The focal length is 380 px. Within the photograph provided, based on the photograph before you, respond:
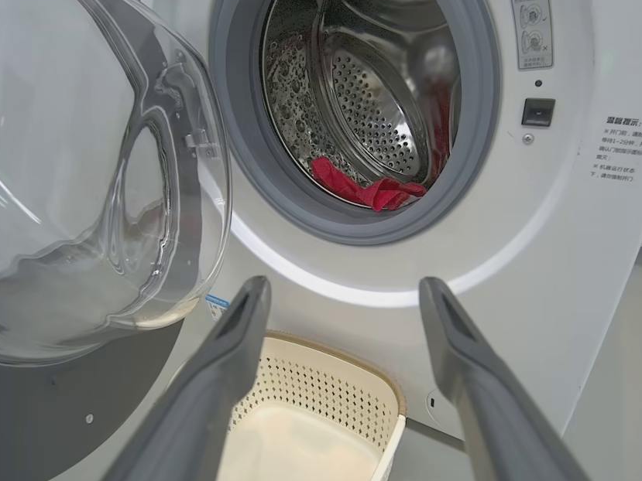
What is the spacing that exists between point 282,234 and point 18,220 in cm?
32.4

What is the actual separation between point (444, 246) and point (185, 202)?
0.787 ft

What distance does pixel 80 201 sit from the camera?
0.699ft

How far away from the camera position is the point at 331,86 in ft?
2.282

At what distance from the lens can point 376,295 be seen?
44.5 cm

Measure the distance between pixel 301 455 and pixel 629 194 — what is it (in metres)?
0.464

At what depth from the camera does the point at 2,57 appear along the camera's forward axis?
0.180 metres

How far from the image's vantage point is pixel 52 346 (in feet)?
0.738

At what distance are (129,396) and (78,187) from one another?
0.622 ft

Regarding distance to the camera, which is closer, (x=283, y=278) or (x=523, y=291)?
(x=523, y=291)

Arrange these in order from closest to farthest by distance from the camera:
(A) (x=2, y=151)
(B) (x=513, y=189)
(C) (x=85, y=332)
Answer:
(A) (x=2, y=151) → (C) (x=85, y=332) → (B) (x=513, y=189)

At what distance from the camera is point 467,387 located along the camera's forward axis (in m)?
0.070

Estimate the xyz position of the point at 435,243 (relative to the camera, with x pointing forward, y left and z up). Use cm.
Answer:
(37.6, -11.3, -0.3)

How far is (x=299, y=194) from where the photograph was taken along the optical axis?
481 millimetres

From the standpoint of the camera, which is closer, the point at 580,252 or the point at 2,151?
the point at 2,151

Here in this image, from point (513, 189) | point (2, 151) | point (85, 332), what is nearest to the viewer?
point (2, 151)

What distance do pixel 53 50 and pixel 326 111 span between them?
544 millimetres

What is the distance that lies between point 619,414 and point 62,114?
0.701 metres

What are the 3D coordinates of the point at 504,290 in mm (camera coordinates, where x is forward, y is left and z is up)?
(341, -165, -46)

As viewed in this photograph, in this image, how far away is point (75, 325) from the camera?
0.221 metres

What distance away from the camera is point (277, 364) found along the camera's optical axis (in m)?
0.541

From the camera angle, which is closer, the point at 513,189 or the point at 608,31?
the point at 608,31

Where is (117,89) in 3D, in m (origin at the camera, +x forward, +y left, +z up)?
(0.240, 0.126, 0.094)
